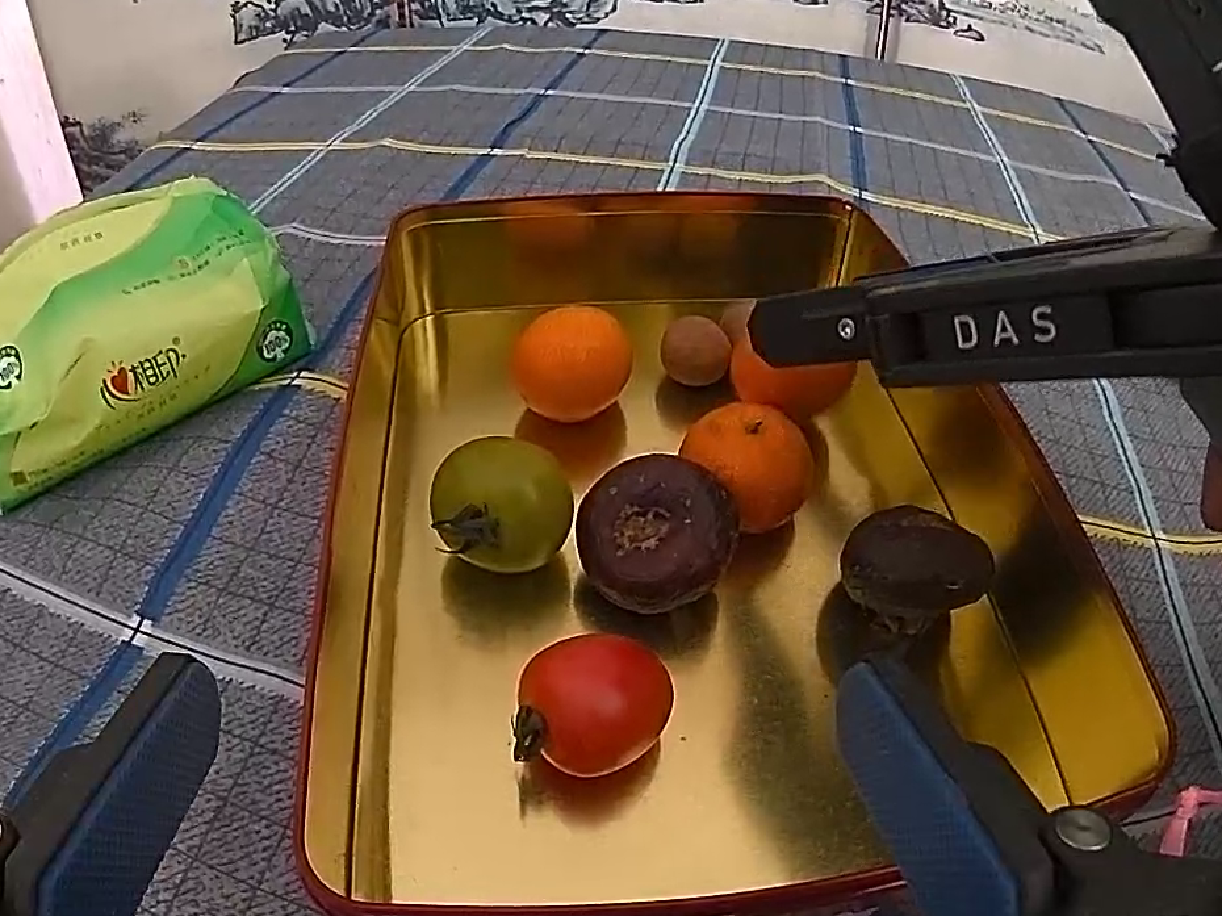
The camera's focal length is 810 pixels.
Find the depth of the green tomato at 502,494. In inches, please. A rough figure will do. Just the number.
8
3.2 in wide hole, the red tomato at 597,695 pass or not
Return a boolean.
true
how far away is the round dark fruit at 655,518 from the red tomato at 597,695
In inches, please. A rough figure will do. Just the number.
2
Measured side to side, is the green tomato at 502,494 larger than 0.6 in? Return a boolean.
true
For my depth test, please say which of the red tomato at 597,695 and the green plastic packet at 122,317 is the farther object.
green plastic packet
